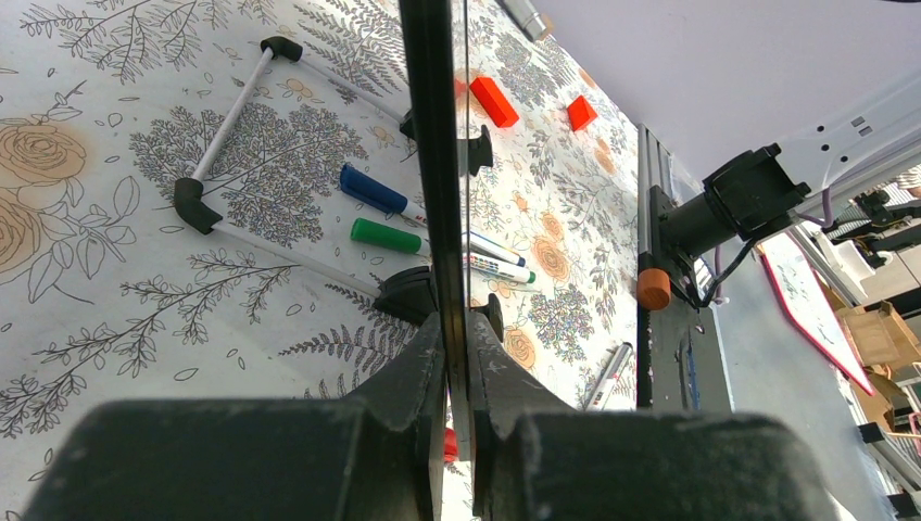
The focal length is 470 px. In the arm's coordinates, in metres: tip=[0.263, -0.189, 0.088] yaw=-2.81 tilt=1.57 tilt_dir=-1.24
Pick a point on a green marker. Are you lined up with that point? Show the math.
Green marker: at (375, 233)
Spot straight below the gripper: (341, 407)
Gap right in the picture ~ -0.001 m
Gap up in the picture ~ 0.096 m
Picture right, in the arm's axes = (cos(yaw), sin(yaw)) = (cos(-2.81), sin(-2.81)) = (-0.946, -0.326)
Picture up, in the arm's axes = (-sin(yaw), cos(yaw)) = (0.326, -0.946)
Move = gap right * picture right + gap up * picture up = -0.001 * (-0.946, -0.326) + 0.096 * (0.326, -0.946) = (0.032, -0.090) m
New position = tip + move = (0.263, -0.189) + (0.032, -0.090) = (0.295, -0.279) m
Distance to move = sqrt(0.032**2 + (-0.090)**2) = 0.096 m
Lined up (within 0.02 m)? 0.096 >= 0.02, so no
